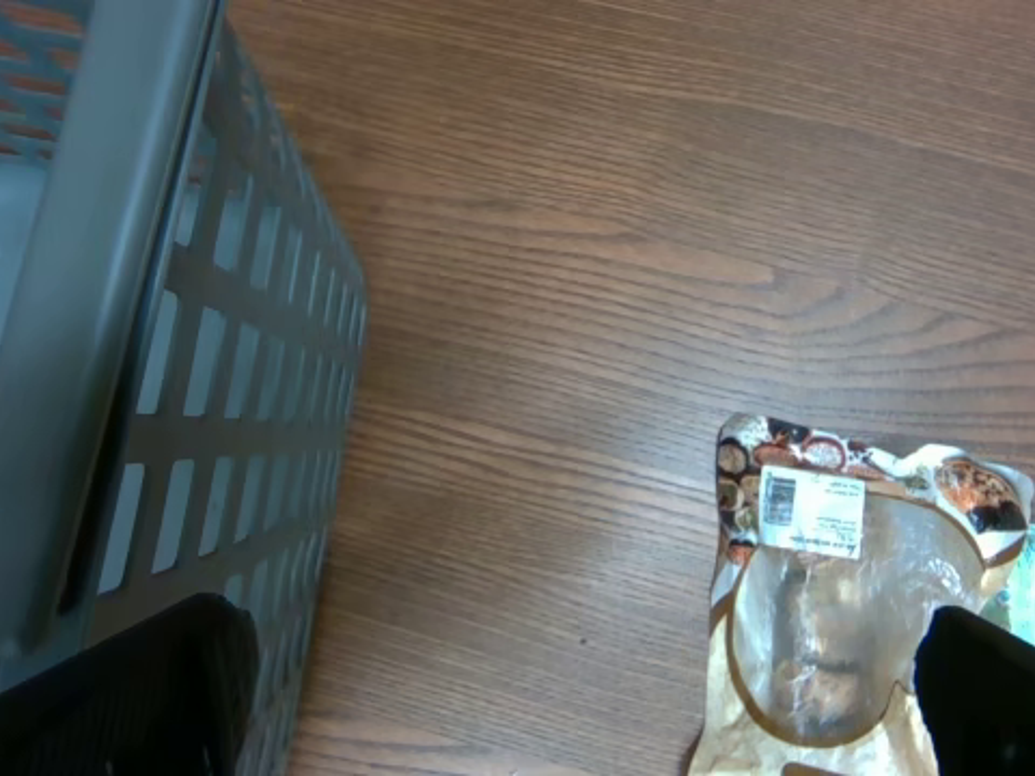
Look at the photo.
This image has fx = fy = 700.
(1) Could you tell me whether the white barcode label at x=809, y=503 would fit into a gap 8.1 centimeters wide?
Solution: Yep.
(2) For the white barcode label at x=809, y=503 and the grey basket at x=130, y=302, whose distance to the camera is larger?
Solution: The more distant is the white barcode label.
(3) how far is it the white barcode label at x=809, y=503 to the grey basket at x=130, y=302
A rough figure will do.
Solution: Just about 30 centimeters.
